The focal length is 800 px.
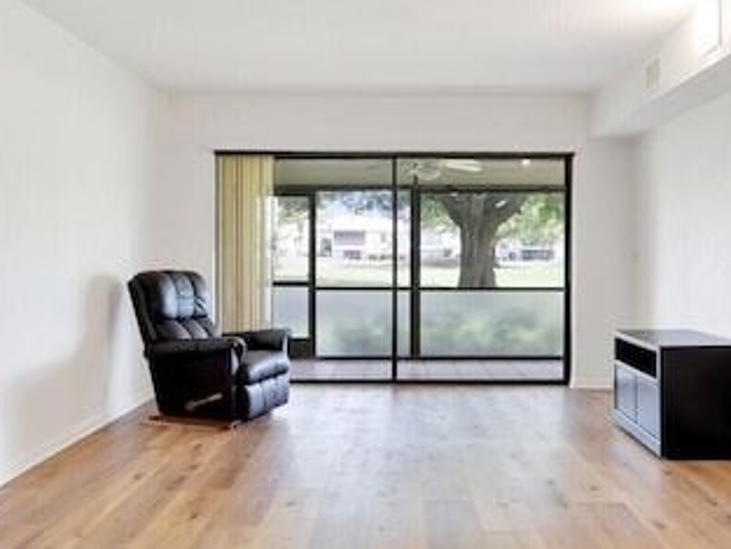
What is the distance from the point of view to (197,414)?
522 centimetres

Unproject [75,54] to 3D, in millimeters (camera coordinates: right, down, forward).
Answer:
(-1685, -1287, 4657)

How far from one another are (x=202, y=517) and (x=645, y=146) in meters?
4.35

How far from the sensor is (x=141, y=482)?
399 cm

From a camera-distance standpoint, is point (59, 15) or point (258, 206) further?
point (258, 206)

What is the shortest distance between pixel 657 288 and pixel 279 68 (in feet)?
10.4

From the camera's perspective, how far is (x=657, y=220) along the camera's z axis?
5.88m

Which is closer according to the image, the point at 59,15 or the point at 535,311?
the point at 59,15

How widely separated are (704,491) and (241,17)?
3227 mm

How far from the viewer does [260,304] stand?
7.17 meters

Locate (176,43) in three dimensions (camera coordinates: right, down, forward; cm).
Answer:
(-112, -137, 469)

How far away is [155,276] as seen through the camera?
17.7 ft

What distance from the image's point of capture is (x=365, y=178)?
7.34 metres

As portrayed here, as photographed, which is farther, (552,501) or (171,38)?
(171,38)

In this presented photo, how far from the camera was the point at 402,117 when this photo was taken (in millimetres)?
6339

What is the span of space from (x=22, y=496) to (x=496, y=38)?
3.34 m

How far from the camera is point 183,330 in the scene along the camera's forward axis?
18.1ft

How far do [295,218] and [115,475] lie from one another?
369 centimetres

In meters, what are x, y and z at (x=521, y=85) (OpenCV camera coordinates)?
(1.17, -1.42, 5.86)

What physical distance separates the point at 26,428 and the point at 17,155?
1.38 m

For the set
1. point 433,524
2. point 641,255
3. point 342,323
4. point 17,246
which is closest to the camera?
point 433,524

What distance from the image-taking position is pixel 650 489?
3.79m

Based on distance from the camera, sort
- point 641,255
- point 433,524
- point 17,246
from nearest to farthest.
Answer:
1. point 433,524
2. point 17,246
3. point 641,255
